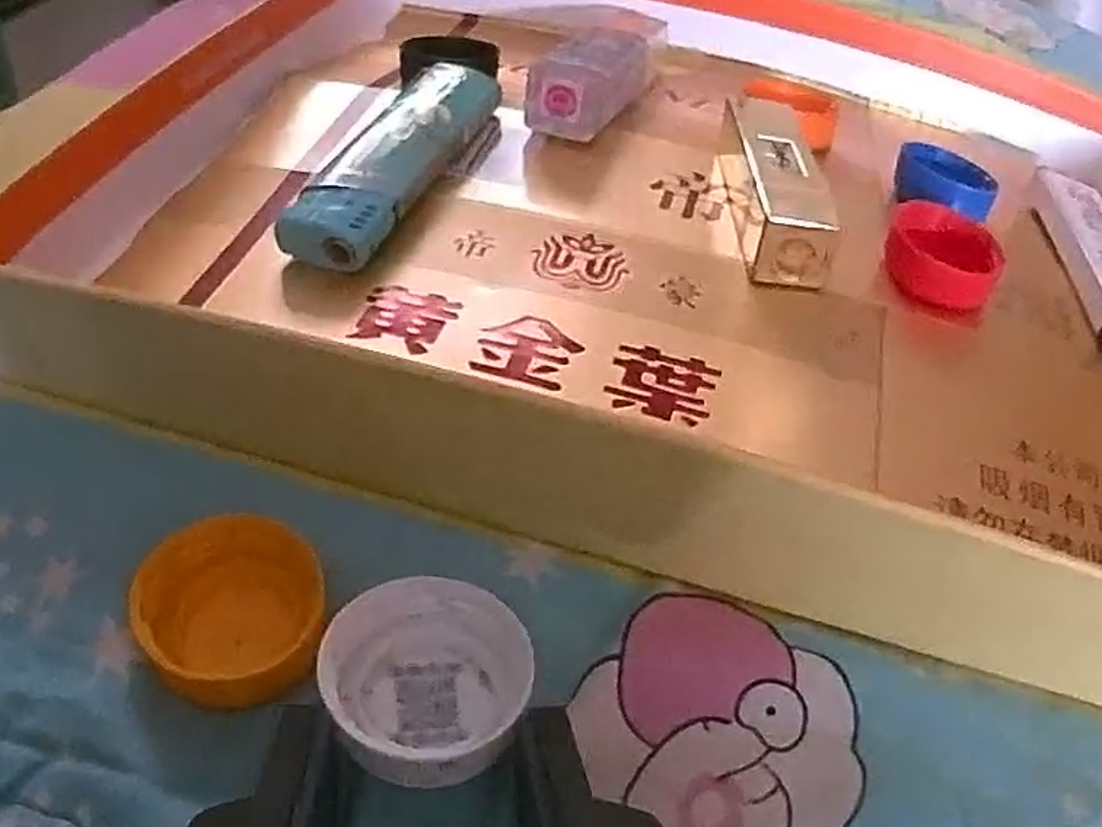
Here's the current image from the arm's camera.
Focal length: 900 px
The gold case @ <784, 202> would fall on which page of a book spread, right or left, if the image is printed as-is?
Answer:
right
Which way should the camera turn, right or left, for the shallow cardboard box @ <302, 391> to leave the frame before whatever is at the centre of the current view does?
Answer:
right
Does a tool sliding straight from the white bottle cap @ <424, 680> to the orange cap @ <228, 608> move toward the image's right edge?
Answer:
no
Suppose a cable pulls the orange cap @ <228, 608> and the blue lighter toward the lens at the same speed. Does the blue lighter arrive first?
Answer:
no
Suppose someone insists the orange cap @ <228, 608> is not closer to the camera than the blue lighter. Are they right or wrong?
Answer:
wrong
